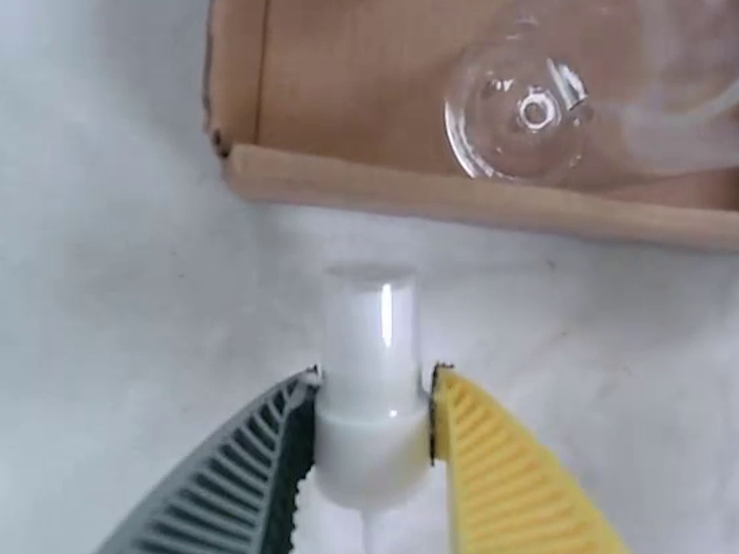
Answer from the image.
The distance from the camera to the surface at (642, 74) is 6.4 inches.
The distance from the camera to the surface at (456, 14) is 6.5 inches.
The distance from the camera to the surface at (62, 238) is 5.9 inches.
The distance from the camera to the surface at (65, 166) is 6.0 inches.
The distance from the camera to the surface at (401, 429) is 4.5 inches.
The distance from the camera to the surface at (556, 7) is 6.3 inches.
